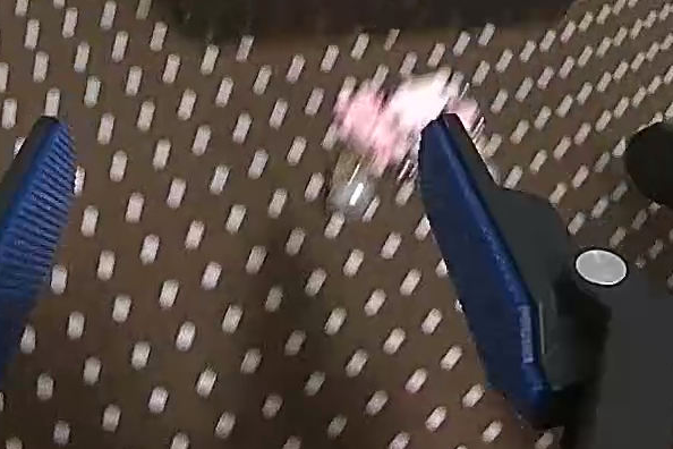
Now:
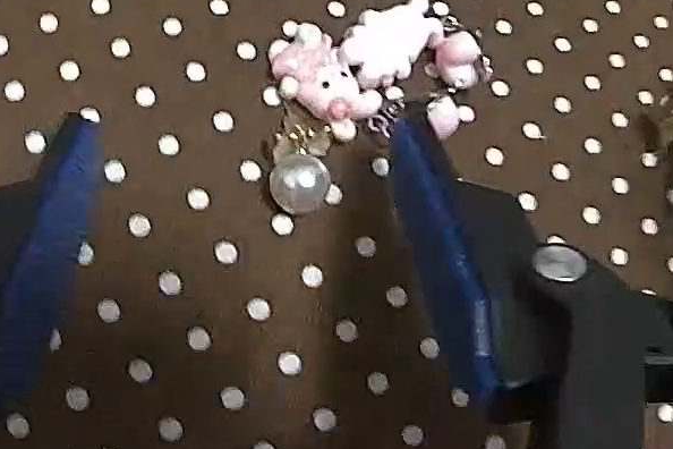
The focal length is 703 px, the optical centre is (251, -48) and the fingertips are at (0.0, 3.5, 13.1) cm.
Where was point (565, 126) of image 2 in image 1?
[539, 176]
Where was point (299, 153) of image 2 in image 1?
[348, 183]
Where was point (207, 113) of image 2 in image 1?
[282, 150]
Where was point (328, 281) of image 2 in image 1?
[359, 292]
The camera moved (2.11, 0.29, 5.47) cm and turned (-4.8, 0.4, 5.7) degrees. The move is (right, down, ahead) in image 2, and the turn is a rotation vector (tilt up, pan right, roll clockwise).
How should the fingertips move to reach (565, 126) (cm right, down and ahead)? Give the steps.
In image 1: (539, 176)
Lens distortion: too large to triangulate
Depth ≈ 14.4 cm
Right of the camera ≈ 7.1 cm
Down from the camera ≈ 3.9 cm
Offset = (right, down, depth) - fingertips = (7.1, 3.9, 14.4) - (0.0, 3.5, 13.1) = (7.1, 0.4, 1.3) cm
Between the fingers? no
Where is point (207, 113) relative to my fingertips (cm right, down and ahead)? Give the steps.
In image 1: (282, 150)
Lens distortion: small
Without the rotation = (282, 150) rotated by (4.8, -0.4, -5.7) degrees = (293, 84)
Parallax in x = 293 - 207 = 86 px
Pixels from centre = 293 - 251 = 42 px
Depth = (focal length * move right - pixels from centre * move ahead) / parallax = (703 * 2.11 - 42 * 5.47) / 86 = (1483.33 - 229.74) / 86 = 1253.59 / 86 = 14.6 cm
Right of the camera = (x - centre x) * depth / focal length = (207 - 251) * 14.6 / 703 = -0.9 cm
Down from the camera = (y - centre y) * depth / focal length = (113 - (-48)) * 14.6 / 703 = 3.3 cm
Offset = (right, down, depth) - fingertips = (-0.9, 3.3, 14.6) - (0.0, 3.5, 13.1) = (-0.9, -0.2, 1.5) cm
Between the fingers? maybe
